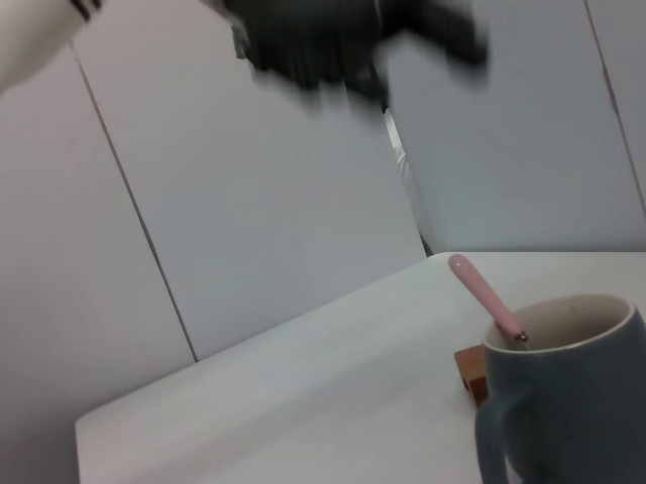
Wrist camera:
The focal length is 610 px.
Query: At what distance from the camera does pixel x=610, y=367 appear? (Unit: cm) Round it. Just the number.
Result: 28
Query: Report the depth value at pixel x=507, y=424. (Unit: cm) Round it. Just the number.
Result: 30
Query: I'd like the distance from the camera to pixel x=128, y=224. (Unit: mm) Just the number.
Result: 857
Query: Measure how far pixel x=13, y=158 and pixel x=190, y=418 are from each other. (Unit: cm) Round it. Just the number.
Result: 43
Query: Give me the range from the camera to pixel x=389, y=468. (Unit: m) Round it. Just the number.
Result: 0.42
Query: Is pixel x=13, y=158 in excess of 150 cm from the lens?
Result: no
